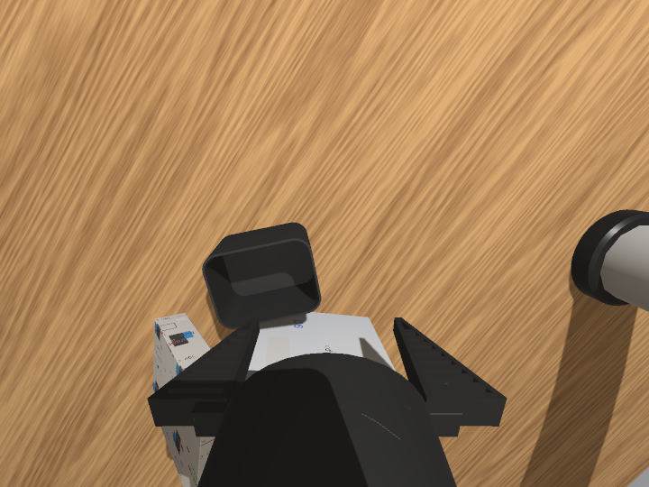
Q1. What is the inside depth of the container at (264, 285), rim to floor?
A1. 5 cm

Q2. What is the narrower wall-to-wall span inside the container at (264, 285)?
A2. 5 cm

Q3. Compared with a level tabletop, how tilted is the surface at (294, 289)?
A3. 89 degrees

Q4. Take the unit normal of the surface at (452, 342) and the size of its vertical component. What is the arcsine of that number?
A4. 90 degrees

